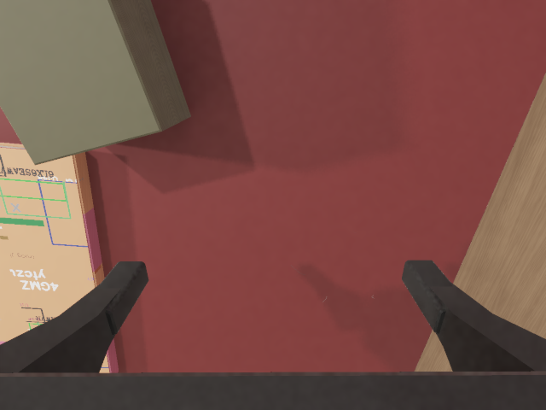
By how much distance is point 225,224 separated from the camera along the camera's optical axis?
0.694ft

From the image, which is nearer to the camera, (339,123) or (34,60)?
(34,60)

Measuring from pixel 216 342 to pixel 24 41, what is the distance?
0.24 meters

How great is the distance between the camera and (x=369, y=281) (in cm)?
23.4

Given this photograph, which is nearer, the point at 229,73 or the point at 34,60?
the point at 34,60

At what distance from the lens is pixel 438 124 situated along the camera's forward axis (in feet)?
0.61

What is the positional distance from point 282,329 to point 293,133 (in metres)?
0.16

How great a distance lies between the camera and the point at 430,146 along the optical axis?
0.631ft

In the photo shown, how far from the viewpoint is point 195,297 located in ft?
0.78

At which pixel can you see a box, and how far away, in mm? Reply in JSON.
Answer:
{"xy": [84, 74], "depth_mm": 121}

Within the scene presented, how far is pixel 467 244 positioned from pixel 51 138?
267mm

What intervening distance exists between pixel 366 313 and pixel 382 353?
50 millimetres

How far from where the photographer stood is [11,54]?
117 mm

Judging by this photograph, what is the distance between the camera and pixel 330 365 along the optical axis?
0.886 feet

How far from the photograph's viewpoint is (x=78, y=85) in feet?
0.40

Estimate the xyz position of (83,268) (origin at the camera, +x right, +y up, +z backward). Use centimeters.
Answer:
(-13.5, -4.5, -21.0)

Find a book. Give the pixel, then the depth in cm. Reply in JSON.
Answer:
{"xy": [45, 241], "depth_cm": 20.1}

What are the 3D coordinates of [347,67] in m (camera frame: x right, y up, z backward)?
(0.044, 0.080, -0.173)

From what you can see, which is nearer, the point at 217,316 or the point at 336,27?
the point at 336,27
